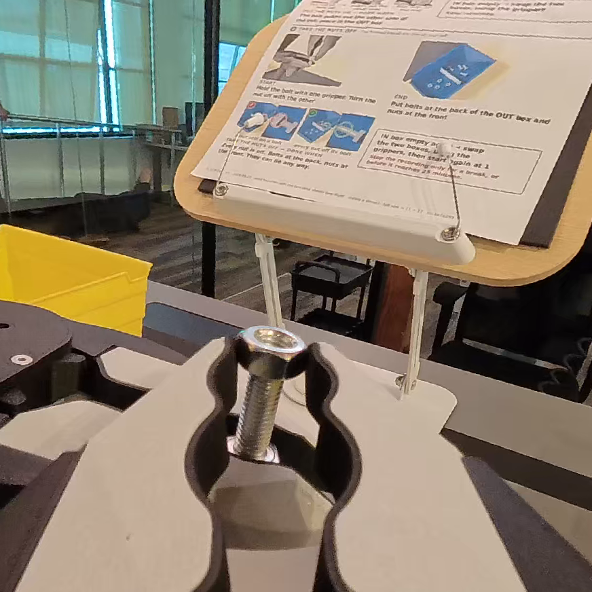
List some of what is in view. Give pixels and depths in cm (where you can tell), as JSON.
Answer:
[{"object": "nut", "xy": [270, 347], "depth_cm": 13.4}, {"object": "thread", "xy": [254, 419]}, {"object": "white stand", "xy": [355, 223], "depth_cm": 41.0}]

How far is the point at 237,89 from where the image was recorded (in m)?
0.55

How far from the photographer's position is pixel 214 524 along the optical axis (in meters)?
0.07

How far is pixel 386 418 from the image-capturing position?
0.10m

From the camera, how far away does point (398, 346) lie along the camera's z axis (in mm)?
3014

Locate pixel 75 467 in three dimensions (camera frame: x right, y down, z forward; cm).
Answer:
(-3.7, 2.9, 8.5)

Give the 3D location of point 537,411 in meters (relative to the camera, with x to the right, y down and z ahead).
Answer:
(0.235, 0.116, 0.531)

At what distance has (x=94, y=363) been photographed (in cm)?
17.6

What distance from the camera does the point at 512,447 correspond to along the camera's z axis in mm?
464

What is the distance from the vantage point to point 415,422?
101 mm

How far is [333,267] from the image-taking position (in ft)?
8.43
